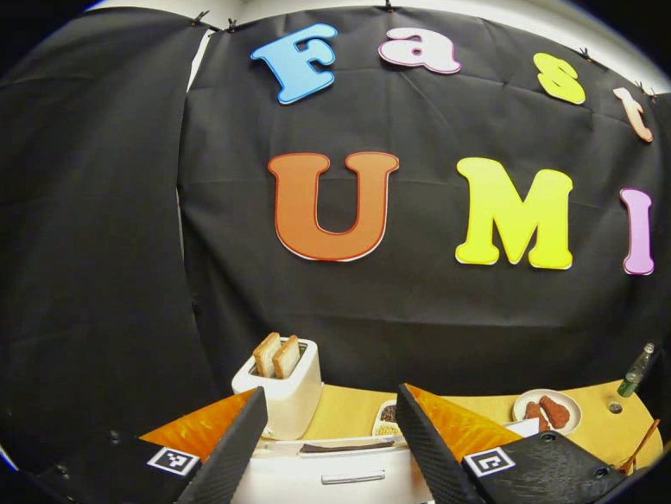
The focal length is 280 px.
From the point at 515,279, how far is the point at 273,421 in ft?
2.07

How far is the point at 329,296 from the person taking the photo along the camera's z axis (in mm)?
645

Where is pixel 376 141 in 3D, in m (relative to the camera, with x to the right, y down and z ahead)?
(0.094, -0.296, 0.594)

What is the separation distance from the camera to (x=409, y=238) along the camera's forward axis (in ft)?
2.00

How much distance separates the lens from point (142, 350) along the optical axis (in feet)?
1.76

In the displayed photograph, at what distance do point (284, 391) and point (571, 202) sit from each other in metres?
0.80

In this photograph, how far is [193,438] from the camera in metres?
0.08

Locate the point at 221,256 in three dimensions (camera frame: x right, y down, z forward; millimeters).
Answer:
(-288, 7, 655)

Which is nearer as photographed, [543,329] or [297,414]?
[297,414]

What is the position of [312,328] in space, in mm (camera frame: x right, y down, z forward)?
(-59, 213, 657)

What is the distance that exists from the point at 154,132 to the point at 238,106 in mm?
242

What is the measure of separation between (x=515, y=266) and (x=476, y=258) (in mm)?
108

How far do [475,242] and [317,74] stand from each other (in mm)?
627

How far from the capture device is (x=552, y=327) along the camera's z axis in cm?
54.3

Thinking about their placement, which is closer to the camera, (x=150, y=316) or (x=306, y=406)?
(x=306, y=406)

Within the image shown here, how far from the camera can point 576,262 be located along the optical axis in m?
0.51

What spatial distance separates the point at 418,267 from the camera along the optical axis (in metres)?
0.61

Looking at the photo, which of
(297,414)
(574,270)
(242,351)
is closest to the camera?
(297,414)

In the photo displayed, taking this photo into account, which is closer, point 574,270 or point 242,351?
point 574,270

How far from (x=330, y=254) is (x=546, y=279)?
1.810 feet

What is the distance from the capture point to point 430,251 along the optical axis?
0.60 metres

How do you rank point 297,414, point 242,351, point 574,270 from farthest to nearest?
point 242,351 > point 574,270 > point 297,414

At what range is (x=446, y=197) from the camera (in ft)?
1.90
